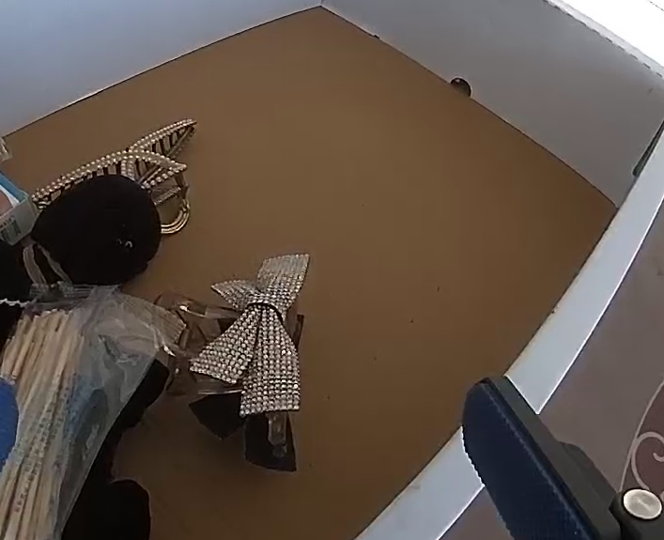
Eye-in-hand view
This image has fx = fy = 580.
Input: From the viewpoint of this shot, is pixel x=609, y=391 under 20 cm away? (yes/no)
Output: no
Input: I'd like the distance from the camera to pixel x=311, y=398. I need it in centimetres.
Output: about 25.3 cm
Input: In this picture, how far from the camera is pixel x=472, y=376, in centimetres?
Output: about 27.5 cm
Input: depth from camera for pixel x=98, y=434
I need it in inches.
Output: about 7.1 in
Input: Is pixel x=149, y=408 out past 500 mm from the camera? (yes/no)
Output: no
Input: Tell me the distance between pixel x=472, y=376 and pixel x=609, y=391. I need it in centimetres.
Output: about 8.5 cm
